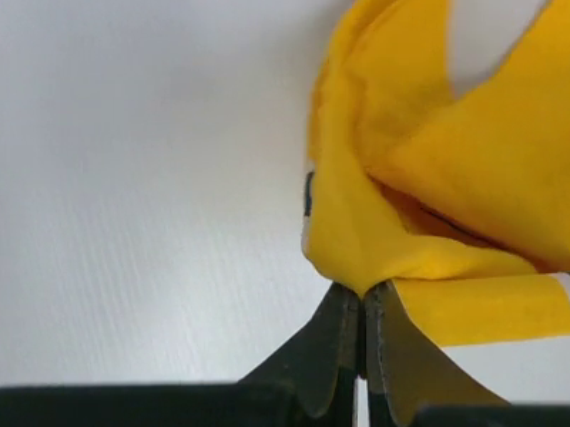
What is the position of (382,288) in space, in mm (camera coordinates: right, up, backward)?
(22, -17, -126)

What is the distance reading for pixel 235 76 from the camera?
34.1 centimetres

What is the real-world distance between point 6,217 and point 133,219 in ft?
0.21

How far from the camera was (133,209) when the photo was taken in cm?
33.5

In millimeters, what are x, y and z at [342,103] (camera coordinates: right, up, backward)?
(36, 69, -346)

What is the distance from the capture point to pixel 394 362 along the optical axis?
0.08 metres

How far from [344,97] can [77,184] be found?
0.534ft

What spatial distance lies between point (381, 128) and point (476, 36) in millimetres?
104

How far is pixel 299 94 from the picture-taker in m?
0.35

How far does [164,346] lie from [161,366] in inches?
0.49

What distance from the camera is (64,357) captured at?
0.33 meters

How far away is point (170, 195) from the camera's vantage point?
33.9cm

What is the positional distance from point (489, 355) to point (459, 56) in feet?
0.72

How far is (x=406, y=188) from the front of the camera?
346 millimetres

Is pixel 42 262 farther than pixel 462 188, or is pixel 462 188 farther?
pixel 462 188

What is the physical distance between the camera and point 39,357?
0.33 meters

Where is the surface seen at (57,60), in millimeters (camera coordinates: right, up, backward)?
(-122, 83, -317)

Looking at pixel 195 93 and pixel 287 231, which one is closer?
pixel 195 93

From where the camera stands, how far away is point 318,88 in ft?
1.15

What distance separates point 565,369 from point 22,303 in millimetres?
387
